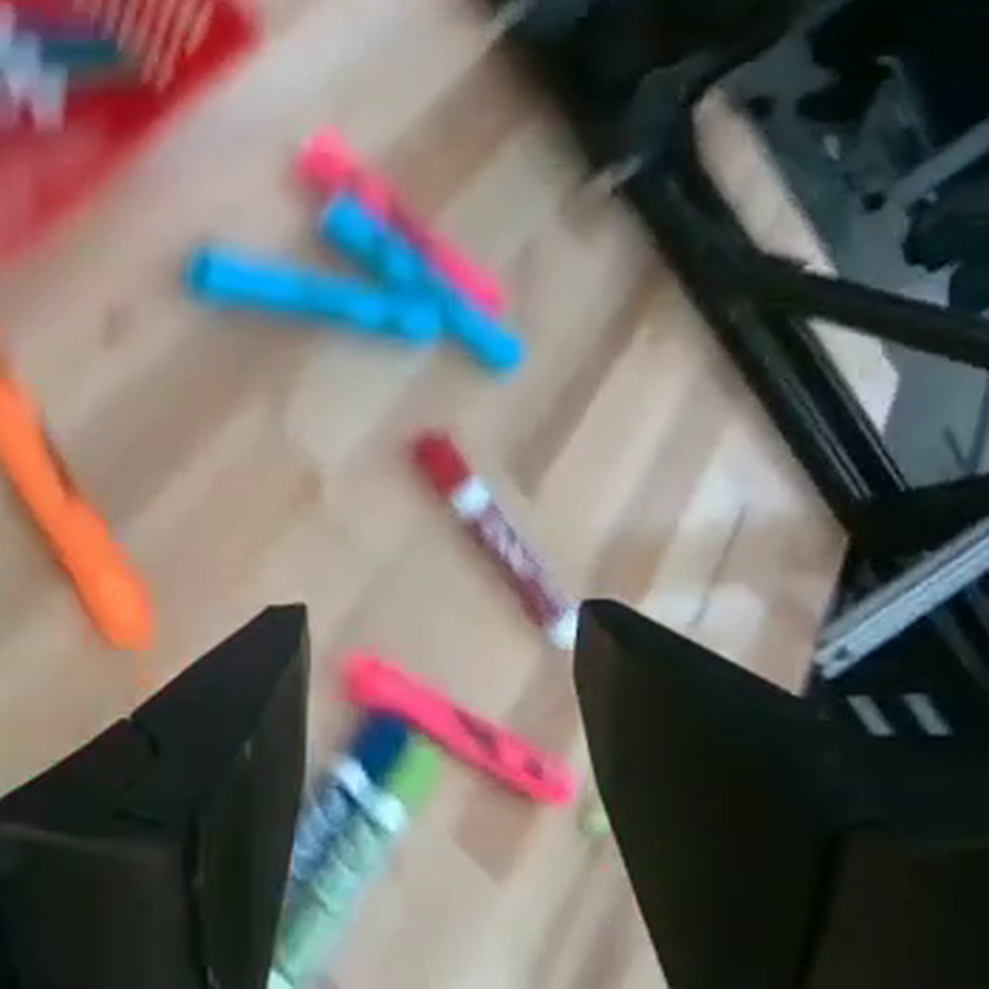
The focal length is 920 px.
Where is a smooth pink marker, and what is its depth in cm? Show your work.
Position in the image: (334, 168)
Edge pixels: (306, 142), (493, 315)
Span in pixels = sqrt((493 - 306)^2 + (315 - 142)^2) = 255 px
Actual span ≈ 11.7 cm
Distance = focal length * actual span / span in pixels = 920 * 11.7 / 255 = 42.2 cm
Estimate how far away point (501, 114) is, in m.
0.497
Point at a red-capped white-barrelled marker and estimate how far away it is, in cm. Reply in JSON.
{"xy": [447, 467], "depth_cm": 40.4}
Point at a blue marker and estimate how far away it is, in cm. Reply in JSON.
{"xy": [357, 230], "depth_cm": 39.9}
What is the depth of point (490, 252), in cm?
46.8
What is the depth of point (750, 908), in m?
0.069
